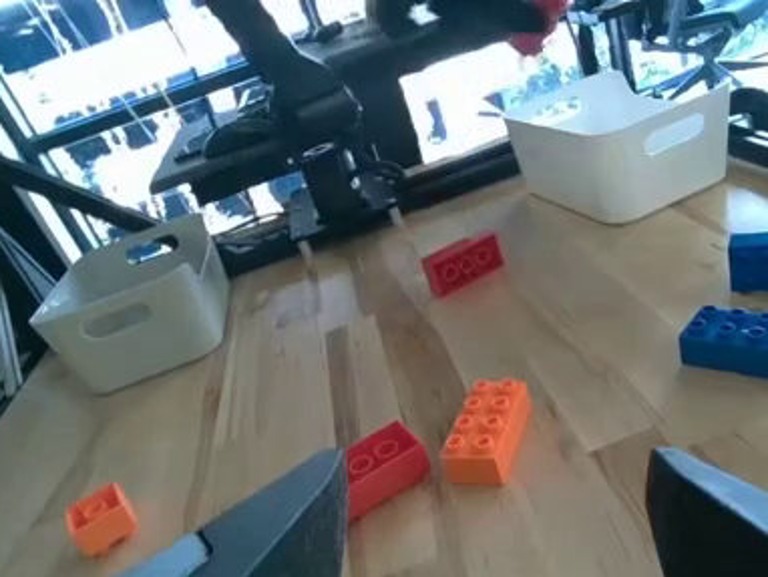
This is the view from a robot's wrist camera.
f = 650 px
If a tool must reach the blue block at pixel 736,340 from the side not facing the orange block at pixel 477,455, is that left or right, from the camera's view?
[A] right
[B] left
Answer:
[A]
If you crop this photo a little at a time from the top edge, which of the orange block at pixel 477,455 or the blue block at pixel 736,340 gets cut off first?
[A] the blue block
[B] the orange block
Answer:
[A]
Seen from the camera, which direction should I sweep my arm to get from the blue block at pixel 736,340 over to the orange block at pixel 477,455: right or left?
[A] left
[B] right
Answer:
[A]
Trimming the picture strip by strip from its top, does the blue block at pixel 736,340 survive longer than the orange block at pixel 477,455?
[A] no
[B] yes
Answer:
[A]
